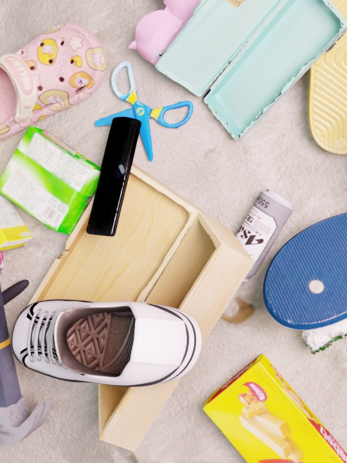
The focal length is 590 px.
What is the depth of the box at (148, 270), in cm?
69.5
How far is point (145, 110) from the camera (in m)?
0.711
